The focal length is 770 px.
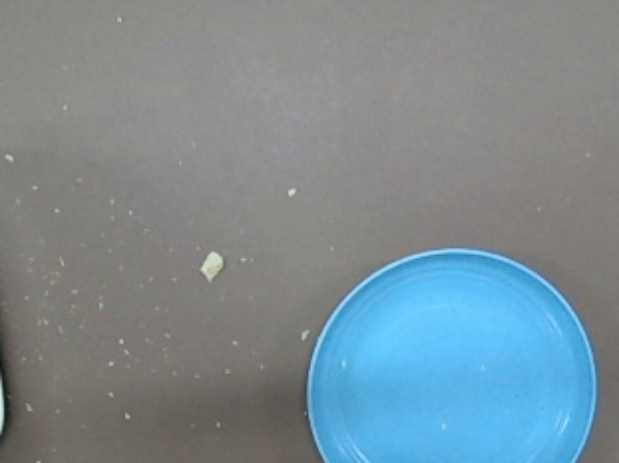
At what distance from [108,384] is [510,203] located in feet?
1.021

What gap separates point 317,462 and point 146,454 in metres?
0.123

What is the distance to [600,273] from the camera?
0.541 metres

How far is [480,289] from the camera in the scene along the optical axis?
533 mm

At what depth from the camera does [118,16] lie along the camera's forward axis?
53.8 cm

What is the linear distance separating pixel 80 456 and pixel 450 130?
350 millimetres

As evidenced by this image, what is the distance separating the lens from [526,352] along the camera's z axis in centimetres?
53.6

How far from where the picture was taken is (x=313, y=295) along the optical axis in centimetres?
54.2

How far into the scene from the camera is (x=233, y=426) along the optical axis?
0.544m

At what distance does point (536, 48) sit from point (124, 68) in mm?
283

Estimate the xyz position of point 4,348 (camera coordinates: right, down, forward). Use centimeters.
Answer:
(-21.6, 8.4, 54.3)

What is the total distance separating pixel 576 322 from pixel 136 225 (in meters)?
0.310

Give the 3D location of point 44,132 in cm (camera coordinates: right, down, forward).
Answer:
(-18.2, -6.8, 54.0)

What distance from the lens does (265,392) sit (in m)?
0.544

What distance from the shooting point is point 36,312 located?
0.542 metres

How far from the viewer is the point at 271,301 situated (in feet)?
1.779

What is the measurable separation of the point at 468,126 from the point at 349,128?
0.271 ft

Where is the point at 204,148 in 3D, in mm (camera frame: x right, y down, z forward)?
(-73, -57, 540)
